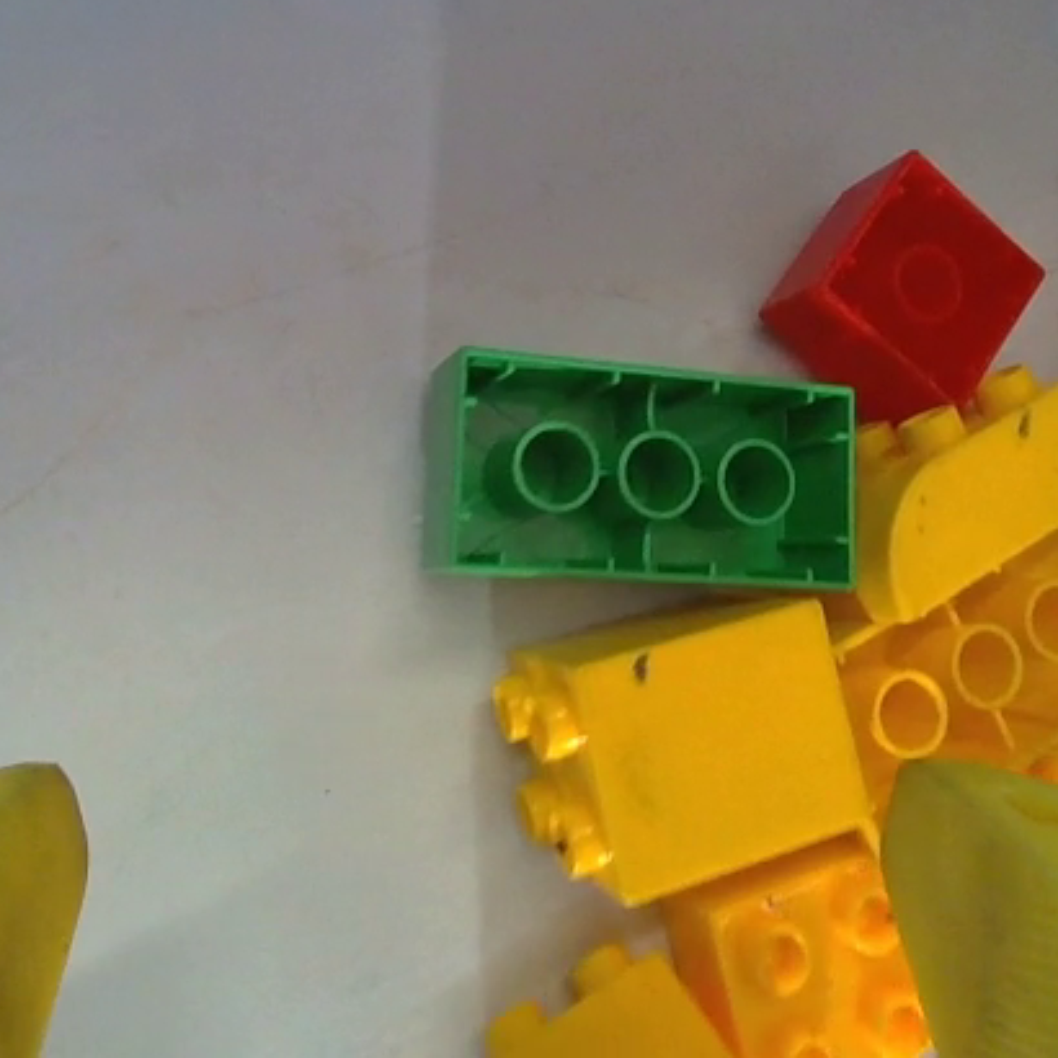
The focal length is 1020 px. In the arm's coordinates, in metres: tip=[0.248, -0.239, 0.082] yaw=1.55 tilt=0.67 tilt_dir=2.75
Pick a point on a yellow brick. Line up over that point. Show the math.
Yellow brick: pixel (690, 747)
Spot straight below the gripper: (366, 733)
Offset right in the picture ≈ 0.039 m
Offset up in the picture ≈ 0.000 m
Picture right, in the arm's axes = (cos(yaw), sin(yaw)) = (cos(1.55), sin(1.55)) = (0.021, 1.000)
Picture up, in the arm's axes = (-sin(yaw), cos(yaw)) = (-1.000, 0.021)
Move = offset right · picture right + offset up · picture up = 0.039 · (0.021, 1.000) + 0.000 · (-1.000, 0.021) = (0.001, 0.039) m
Target = tip + move = (0.248, -0.239) + (0.001, 0.039) = (0.249, -0.200) m
Distance to move = √(0.001² + 0.039²) = 0.039 m
Lined up before moving (within 0.02 m)? 0.039 ≥ 0.02, so no
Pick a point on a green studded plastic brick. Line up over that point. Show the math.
Green studded plastic brick: pixel (571, 465)
Spot straight below the gripper: (366, 733)
Offset right in the picture ≈ 0.027 m
Offset up in the picture ≈ 0.040 m
Picture right, in the arm's axes = (cos(yaw), sin(yaw)) = (cos(1.55), sin(1.55)) = (0.021, 1.000)
Picture up, in the arm's axes = (-sin(yaw), cos(yaw)) = (-1.000, 0.021)
Move = offset right · picture right + offset up · picture up = 0.027 · (0.021, 1.000) + 0.040 · (-1.000, 0.021) = (-0.039, 0.028) m
Target = tip + move = (0.248, -0.239) + (-0.039, 0.028) = (0.209, -0.211) m
Distance to move = √((-0.039)² + 0.028²) = 0.048 m
Lined up before moving (within 0.02 m)? 0.048 ≥ 0.02, so no
